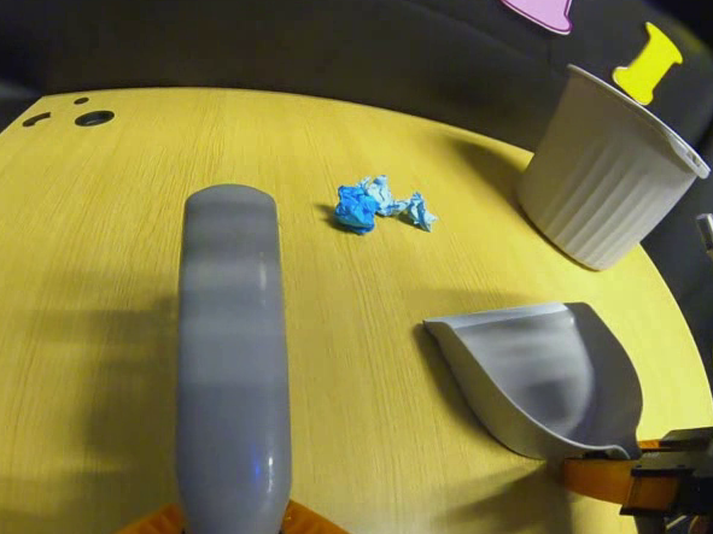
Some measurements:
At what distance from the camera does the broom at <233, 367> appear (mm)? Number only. 100
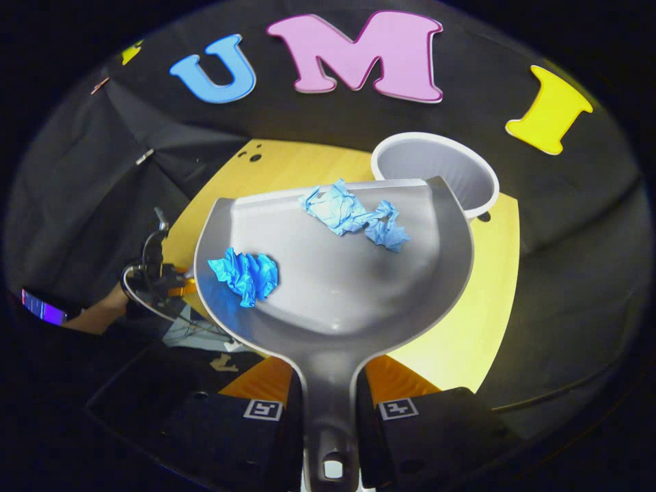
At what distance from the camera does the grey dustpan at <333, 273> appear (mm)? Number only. 165
